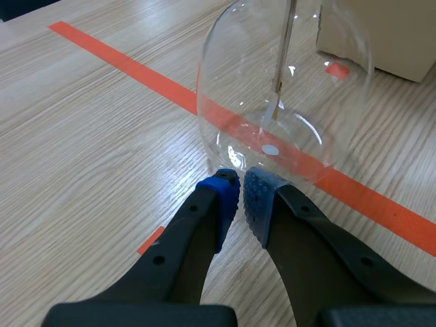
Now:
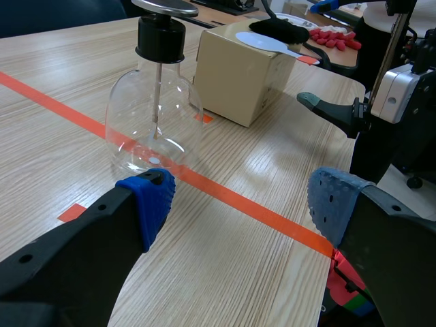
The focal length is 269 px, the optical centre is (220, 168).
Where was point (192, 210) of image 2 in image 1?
hidden
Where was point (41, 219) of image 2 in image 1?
[116, 251]
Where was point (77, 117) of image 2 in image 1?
[163, 84]
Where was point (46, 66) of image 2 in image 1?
[129, 17]
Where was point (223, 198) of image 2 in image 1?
[395, 225]
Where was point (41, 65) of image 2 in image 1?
[123, 16]
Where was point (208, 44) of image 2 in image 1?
out of view
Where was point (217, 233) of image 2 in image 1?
hidden
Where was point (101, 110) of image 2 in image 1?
[193, 70]
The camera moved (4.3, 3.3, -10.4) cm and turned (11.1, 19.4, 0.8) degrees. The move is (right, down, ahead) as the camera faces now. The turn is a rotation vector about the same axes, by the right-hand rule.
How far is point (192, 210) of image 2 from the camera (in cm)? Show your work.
Match in image 1: hidden, so can't triangulate
Depth ≈ 25.3 cm
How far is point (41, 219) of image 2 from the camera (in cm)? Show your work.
Match in image 1: (116, 251)
Lens distortion: small
Corrected for the turn = (116, 251) rotated by (-11.1, -19.4, -0.8) degrees = (-27, 345)
Shift in y = 345 − 219 = 126 px
Pixels from centre = 345 − 168 = 177 px
Depth = (focal length × move down − pixels from centre × move ahead) ÷ shift = (269 × 3.3 − 177 × (-10.4)) ÷ 126 = (887.7 − (-1840.8)) ÷ 126 = 2728.5 ÷ 126 = 21.7 cm
